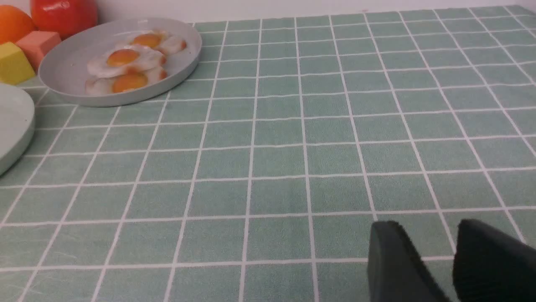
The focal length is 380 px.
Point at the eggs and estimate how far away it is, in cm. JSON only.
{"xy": [125, 58], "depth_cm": 44.1}
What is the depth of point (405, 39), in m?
0.48
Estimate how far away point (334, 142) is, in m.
0.35
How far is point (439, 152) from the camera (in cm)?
33.1
